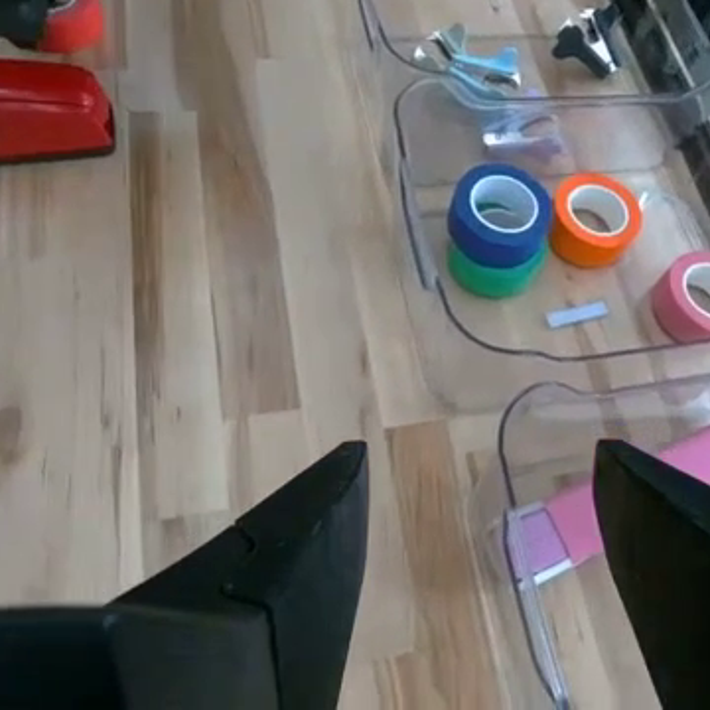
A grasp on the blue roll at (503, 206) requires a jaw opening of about 6.2 centimeters.
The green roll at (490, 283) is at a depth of 40.6 centimeters.
